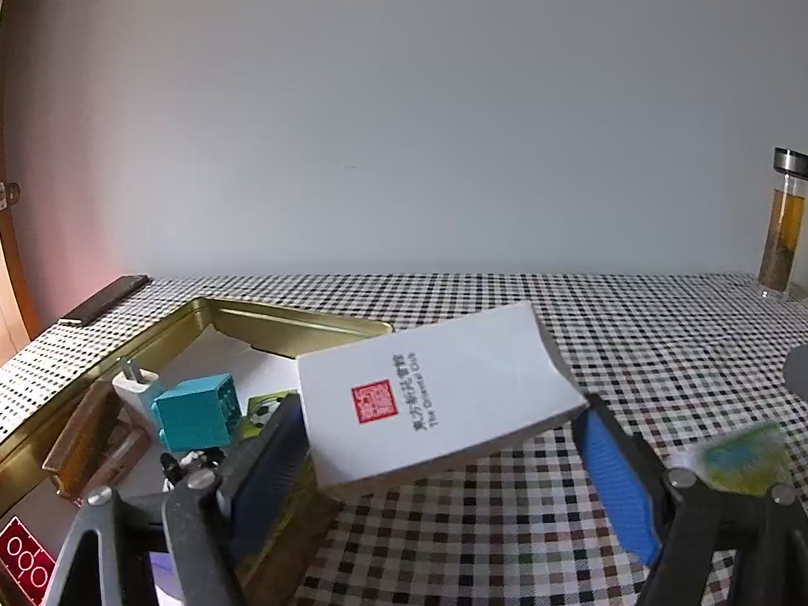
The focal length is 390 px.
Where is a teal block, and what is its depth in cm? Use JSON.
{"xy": [197, 411], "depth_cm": 16.8}
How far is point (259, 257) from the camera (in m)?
0.506
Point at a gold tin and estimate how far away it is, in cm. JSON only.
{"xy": [300, 328], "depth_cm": 28.4}
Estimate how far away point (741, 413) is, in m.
0.223
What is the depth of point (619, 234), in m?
0.479
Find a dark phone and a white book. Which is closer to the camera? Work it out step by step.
Dark phone: at (108, 300), depth: about 39.7 cm
White book: at (447, 402), depth: about 9.9 cm
Comparison: 9.9 < 39.7
Closer to the camera: white book
